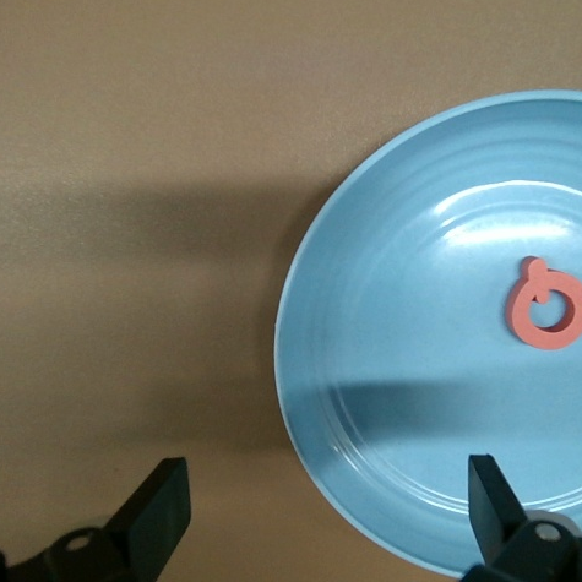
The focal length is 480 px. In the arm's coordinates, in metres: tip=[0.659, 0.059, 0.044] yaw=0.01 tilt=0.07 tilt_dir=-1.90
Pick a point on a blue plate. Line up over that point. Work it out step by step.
Blue plate: pixel (370, 398)
Where the gripper would land: (335, 416)
Offset right in the picture ≈ 0.015 m
Offset up in the picture ≈ 0.005 m
Picture right, in the arm's axes = (cos(yaw), sin(yaw)) = (cos(0.01), sin(0.01)) = (1.000, 0.010)
Picture up, in the arm's axes = (-sin(yaw), cos(yaw)) = (-0.010, 1.000)
Move = offset right × picture right + offset up × picture up = 0.015 × (1.000, 0.010) + 0.005 × (-0.010, 1.000) = (0.015, 0.005) m
New position = tip + move = (0.659, 0.059) + (0.015, 0.005) = (0.674, 0.064) m
Distance to move = √(0.015² + 0.005²) = 0.016 m
Lined up to begin with (within 0.02 m)? 0.016 < 0.02, so yes
